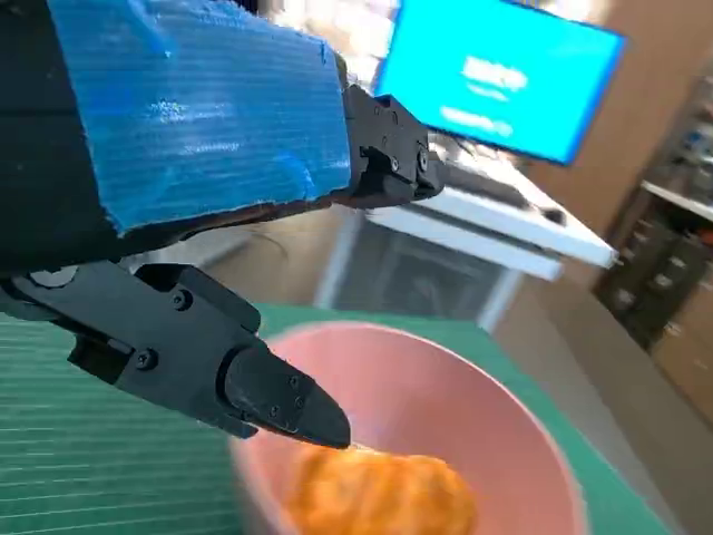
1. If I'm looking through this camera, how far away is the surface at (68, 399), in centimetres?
29.9
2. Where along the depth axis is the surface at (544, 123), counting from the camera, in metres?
1.176
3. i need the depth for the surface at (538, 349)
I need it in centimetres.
202.5
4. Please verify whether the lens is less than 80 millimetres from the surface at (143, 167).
yes
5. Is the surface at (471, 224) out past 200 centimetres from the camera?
no
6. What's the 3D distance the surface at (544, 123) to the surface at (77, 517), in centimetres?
126.8
